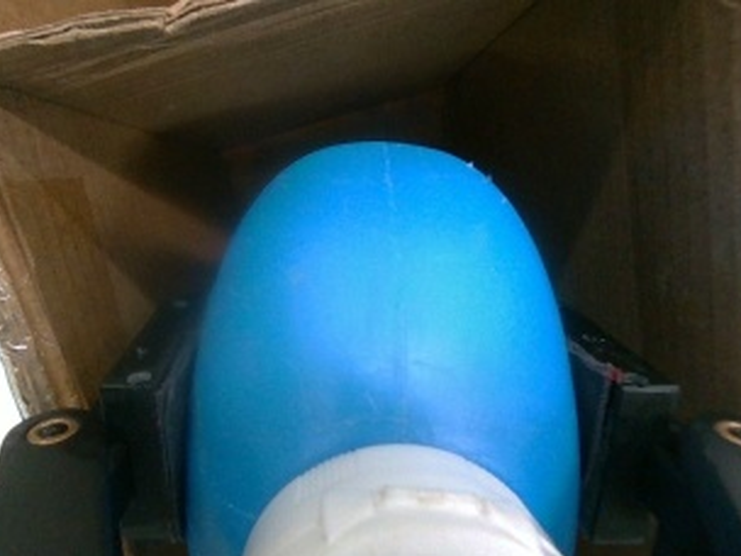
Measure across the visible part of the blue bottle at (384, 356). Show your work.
Actual size ~ 5.5 cm
Edge pixels: (195, 370), (562, 343)
Size in pixels = sqrt((562 - 195)**2 + (370 - 343)**2) = 368 px
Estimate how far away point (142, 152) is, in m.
0.125
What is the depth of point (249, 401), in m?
0.072
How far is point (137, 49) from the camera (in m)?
0.070
